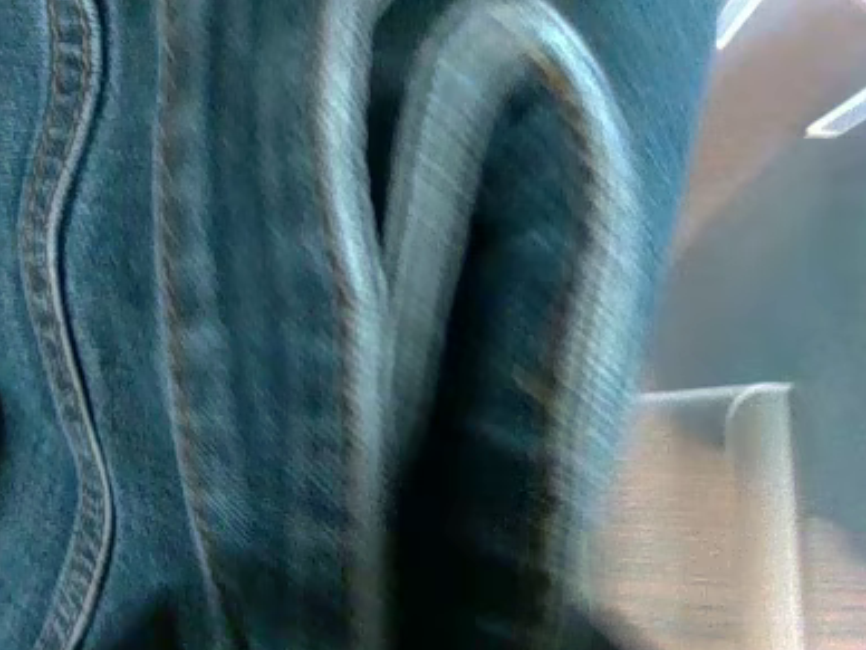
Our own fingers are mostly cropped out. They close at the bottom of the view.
Prompt: How far are the fingers' ends from the garment seen at (226, 407)?
Response: The gap is 1.5 in.

